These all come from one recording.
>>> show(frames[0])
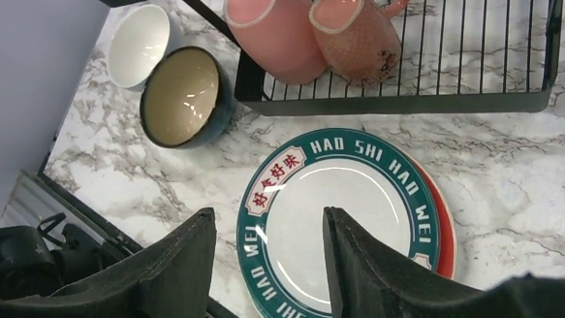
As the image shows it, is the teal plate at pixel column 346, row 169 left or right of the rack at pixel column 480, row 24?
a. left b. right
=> a
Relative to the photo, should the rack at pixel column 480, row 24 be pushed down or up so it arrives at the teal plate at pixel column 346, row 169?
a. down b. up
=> a
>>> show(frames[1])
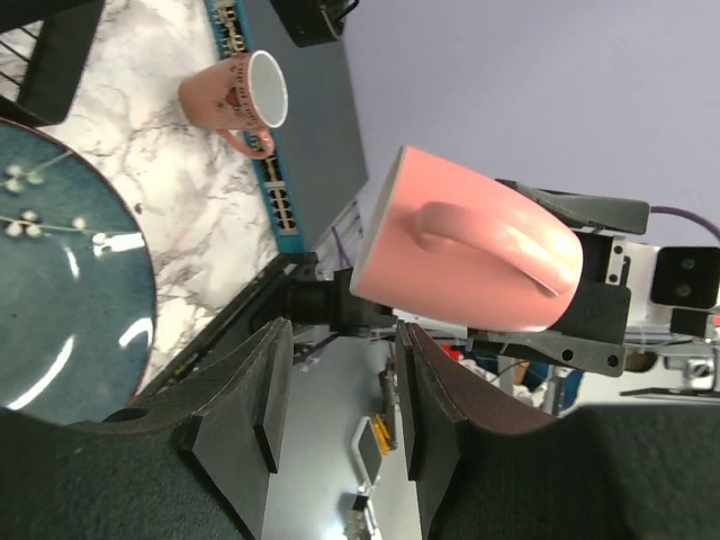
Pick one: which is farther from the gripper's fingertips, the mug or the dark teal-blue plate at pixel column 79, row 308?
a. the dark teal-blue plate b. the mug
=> a
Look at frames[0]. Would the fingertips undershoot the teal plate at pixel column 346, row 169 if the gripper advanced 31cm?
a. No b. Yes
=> a
